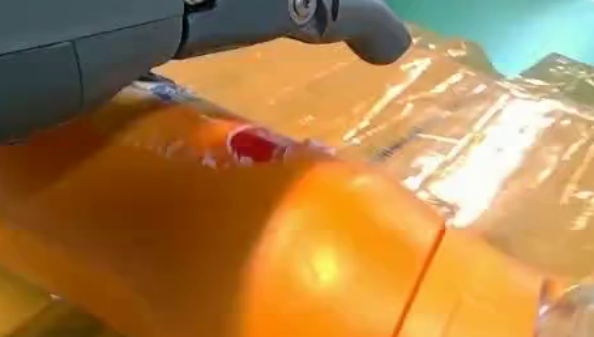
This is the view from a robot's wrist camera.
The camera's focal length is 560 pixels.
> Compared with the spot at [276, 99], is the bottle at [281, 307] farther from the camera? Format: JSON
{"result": false}
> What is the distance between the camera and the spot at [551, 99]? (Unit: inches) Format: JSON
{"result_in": 13.3}
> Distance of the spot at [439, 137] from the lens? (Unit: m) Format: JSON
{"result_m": 0.284}
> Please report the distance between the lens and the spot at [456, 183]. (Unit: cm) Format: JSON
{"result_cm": 25.5}
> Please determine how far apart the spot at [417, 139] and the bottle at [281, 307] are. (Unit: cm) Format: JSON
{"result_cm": 18.9}
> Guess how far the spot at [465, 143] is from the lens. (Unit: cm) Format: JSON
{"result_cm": 28.4}
